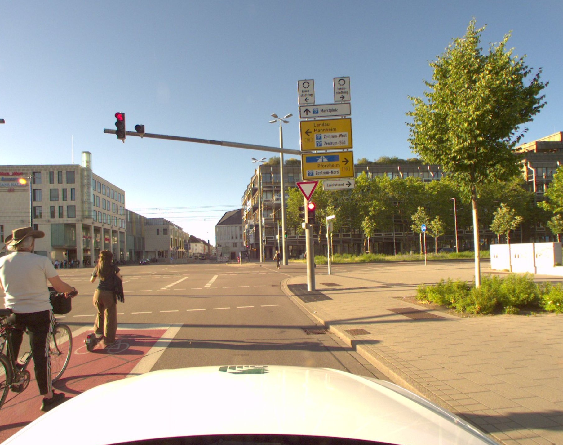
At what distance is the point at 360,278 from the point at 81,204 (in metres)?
62.8

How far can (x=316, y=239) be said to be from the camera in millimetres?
68310

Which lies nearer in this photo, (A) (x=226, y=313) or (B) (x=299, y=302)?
(A) (x=226, y=313)

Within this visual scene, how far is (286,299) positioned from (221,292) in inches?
117

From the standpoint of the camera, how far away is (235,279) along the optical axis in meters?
16.3

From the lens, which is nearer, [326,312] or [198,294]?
[326,312]

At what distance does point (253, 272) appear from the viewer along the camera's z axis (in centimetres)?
2150

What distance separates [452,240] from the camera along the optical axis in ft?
252

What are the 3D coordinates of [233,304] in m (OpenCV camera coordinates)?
(-1.41, 2.34, 8.40)

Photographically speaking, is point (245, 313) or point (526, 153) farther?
point (526, 153)

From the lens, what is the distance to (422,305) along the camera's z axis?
771cm

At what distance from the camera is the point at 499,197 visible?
73378mm

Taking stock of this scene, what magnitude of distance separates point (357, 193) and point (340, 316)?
56092mm

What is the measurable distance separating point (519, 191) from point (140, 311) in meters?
80.8

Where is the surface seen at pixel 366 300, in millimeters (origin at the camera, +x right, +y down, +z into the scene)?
(2341, 2179, 8697)

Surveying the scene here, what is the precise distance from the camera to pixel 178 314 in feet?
22.9

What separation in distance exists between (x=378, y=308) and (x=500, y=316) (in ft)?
7.34

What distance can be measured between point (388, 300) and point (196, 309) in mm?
5164

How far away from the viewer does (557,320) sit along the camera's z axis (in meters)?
5.85

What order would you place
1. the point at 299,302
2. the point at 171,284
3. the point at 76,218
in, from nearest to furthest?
the point at 299,302, the point at 171,284, the point at 76,218

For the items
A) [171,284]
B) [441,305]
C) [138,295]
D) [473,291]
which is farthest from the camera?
[171,284]

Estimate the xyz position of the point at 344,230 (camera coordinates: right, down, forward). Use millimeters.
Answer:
(13780, 2117, 71368)

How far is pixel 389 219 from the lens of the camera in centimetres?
6259
